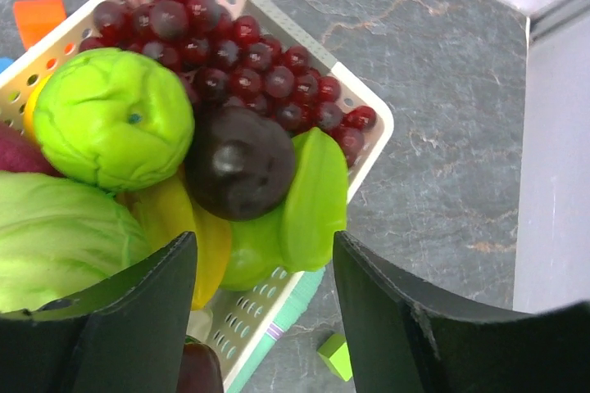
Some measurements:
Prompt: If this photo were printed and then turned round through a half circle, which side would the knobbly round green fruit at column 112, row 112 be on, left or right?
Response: right

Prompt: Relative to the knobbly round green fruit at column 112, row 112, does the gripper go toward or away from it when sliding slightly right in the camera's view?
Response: away from

